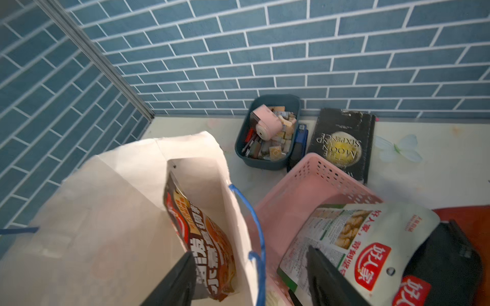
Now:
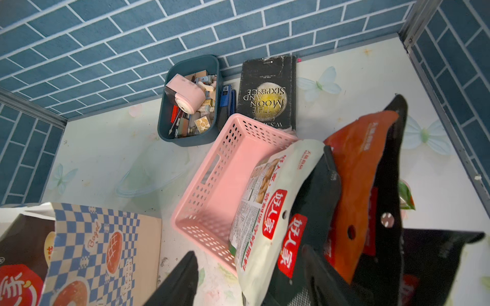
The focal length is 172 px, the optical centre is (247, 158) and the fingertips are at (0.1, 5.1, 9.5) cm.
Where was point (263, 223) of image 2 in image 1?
[356, 271]
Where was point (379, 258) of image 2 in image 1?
out of view
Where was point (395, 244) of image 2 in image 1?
out of view
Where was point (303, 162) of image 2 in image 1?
[413, 225]
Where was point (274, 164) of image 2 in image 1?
[361, 214]
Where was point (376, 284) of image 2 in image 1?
out of view
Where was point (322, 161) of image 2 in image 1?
[440, 232]
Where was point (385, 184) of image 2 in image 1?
out of view
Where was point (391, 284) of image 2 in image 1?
out of view
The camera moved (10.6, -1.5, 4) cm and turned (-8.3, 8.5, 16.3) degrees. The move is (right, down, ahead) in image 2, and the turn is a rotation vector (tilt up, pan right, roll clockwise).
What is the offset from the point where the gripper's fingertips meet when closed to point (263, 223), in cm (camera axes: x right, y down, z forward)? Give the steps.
Same point in image 1: (356, 271)
Lens distortion: small
Corrected for the turn = (356, 271) rotated by (8.3, -8.5, -16.3) degrees = (337, 205)
Disparity in x = 337 - 263 = 74 px
Pixels from centre = 337 - 247 = 90 px
Depth = (focal length * move right - pixels from centre * move ahead) / disparity = (172 * 10.6 - 90 * 4) / 74 = (1823.2 - 360) / 74 = 1463.2 / 74 = 19.8 cm
Right of the camera: about 1.9 cm
Down from the camera: about 7.0 cm
From the fingertips = (right, down, depth) - fingertips = (1.9, 7.0, 19.8) - (0.1, 5.1, 9.5) = (1.8, 1.9, 10.3) cm
Is that point where the fingertips would close? no
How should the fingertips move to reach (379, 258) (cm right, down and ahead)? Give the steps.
Same point in image 1: out of view, so can't triangulate
Estimated depth: about 11.6 cm
Right of the camera: about 8.9 cm
Down from the camera: about 6.3 cm
From the fingertips = (right, down, depth) - fingertips = (8.9, 6.3, 11.6) - (0.1, 5.1, 9.5) = (8.8, 1.2, 2.1) cm
Is that point where the fingertips would close? no
